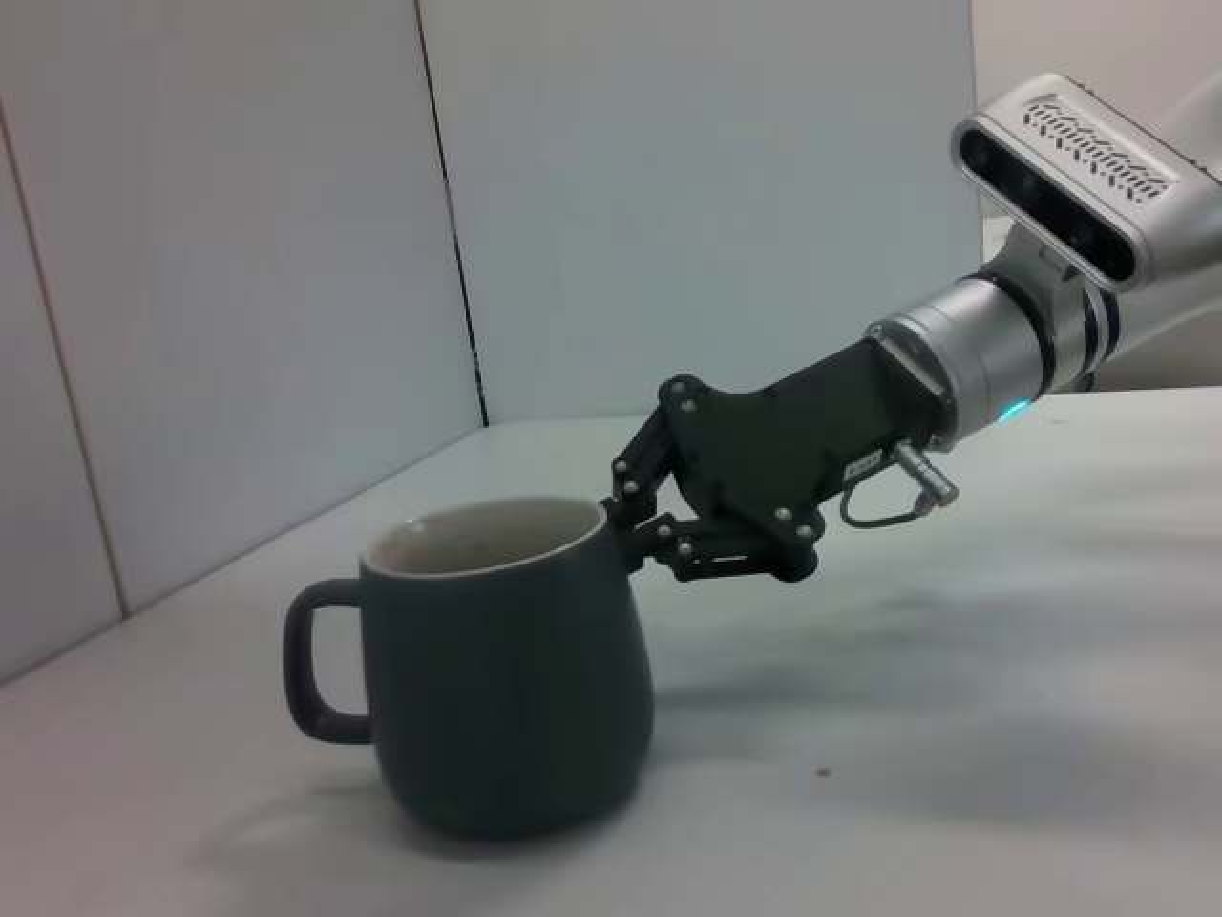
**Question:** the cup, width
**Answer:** about 0.119 m

